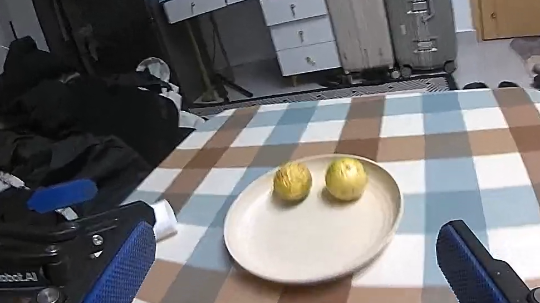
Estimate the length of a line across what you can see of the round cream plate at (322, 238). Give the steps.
Actual span ≈ 20.8 cm
Edges: (227, 249), (400, 191)
Span in the image = √((400 - 227)² + (249 - 191)²) = 182 px
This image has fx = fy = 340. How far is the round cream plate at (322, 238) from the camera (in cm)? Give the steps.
Distance = focal length · actual span / span in the image = 340 · 20.8 / 182 = 38.9 cm
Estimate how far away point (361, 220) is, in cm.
38.1
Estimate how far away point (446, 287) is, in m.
0.27
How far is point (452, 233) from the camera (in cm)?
9.8
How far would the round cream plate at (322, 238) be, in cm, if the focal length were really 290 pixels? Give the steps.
Distance = focal length · actual span / span in the image = 290 · 20.8 / 182 = 33.1 cm
